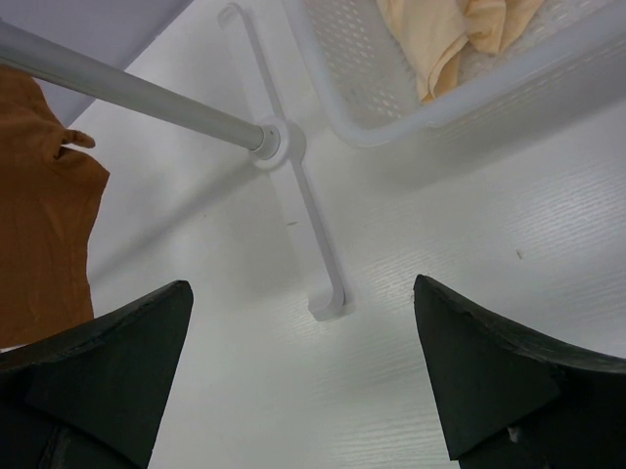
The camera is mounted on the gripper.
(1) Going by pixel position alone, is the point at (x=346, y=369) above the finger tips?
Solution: no
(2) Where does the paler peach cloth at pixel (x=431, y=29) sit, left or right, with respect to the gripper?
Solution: right
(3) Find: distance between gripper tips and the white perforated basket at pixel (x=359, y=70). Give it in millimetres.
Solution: 224 millimetres
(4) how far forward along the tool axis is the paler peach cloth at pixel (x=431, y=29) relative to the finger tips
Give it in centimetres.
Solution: 22.6 centimetres
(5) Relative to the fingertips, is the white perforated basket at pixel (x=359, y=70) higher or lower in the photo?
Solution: higher
